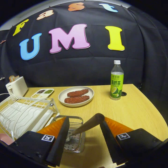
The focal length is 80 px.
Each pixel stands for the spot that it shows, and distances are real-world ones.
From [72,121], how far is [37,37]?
0.838 meters

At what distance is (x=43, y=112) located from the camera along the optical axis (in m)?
0.214

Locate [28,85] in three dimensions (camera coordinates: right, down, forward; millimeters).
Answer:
(-632, 9, 697)

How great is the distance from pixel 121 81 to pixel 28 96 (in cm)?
64.0

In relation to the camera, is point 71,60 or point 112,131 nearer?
point 112,131

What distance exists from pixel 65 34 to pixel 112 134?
73.1 cm

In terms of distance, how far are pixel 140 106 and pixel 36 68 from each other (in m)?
0.843

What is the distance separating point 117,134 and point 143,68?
2.672 feet

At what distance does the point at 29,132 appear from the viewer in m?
0.058

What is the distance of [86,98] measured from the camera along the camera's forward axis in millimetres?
366

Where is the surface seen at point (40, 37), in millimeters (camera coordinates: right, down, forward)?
(-410, -518, 501)

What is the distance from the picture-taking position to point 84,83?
2.157 ft

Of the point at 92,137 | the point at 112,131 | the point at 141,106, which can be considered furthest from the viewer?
the point at 141,106

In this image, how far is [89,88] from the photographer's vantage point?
1.481 feet

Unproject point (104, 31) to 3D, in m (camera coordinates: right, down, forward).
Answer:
(0.169, -0.516, 0.484)

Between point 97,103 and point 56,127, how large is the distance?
0.275 metres

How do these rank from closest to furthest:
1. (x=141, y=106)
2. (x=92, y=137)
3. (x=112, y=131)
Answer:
(x=112, y=131) → (x=92, y=137) → (x=141, y=106)

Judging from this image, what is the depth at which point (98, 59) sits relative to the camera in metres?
0.582

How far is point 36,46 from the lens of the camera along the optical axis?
1.758 feet

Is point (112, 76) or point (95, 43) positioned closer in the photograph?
point (112, 76)

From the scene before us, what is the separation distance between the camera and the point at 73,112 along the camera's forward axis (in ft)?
0.957

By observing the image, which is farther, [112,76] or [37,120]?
[112,76]

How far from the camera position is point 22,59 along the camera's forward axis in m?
0.583
